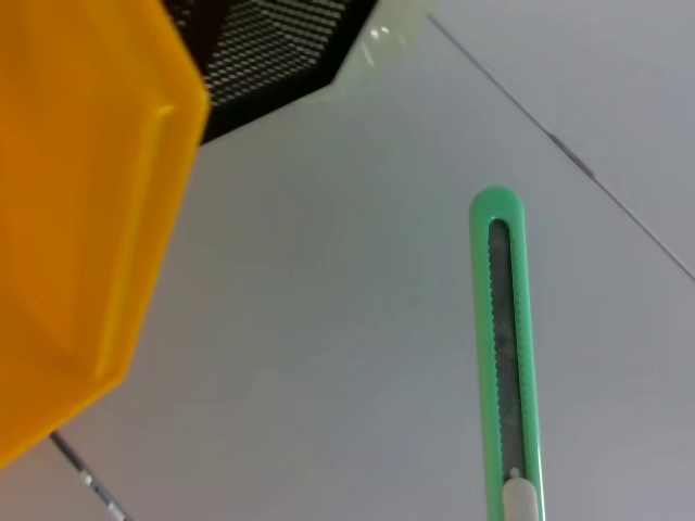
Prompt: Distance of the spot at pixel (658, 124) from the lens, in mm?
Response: 568 millimeters

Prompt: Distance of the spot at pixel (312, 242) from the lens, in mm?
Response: 398 millimeters

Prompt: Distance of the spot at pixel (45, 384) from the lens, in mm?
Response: 262 millimeters

